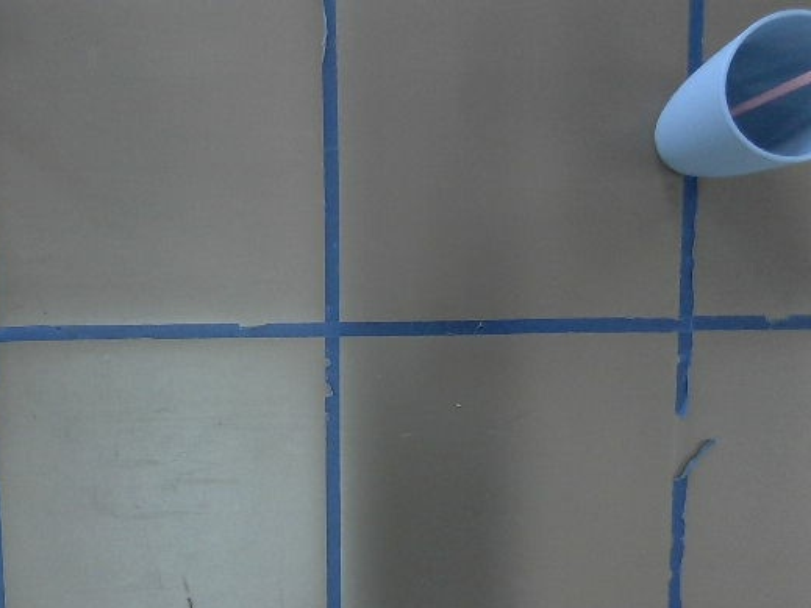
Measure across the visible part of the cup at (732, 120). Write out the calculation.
Real size ~ 7.5 cm
Opposite edges: (732, 39), (732, 174)
Size in the image = 174 - 39 = 135 px
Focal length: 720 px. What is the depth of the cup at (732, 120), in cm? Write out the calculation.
Depth = focal length * real size / size in the image = 720 * 7.5 / 135 = 40.0 cm
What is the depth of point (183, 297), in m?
0.499
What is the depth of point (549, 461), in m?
0.505
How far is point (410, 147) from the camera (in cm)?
48.7
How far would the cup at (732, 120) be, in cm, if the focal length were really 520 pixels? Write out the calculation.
Depth = focal length * real size / size in the image = 520 * 7.5 / 135 = 28.9 cm
